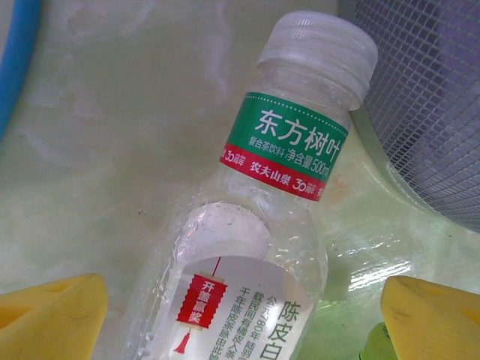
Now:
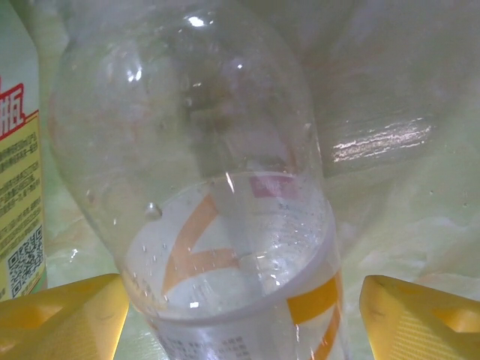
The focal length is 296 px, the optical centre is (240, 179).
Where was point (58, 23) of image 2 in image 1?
out of view
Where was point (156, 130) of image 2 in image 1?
out of view
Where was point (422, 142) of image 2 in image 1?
out of view
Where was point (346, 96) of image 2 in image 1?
out of view
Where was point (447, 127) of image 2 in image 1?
out of view
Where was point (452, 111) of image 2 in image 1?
out of view
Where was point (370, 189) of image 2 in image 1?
out of view
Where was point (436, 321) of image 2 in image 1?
on the gripper
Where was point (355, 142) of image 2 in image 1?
out of view
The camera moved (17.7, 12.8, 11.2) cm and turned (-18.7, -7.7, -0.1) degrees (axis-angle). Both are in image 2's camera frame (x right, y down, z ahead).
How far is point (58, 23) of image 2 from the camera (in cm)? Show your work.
Match in image 1: out of view, so can't triangulate
Depth by eye ≈ 9.3 cm
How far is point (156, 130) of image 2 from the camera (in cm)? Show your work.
Match in image 1: out of view, so can't triangulate
Depth by eye ≈ 10.3 cm
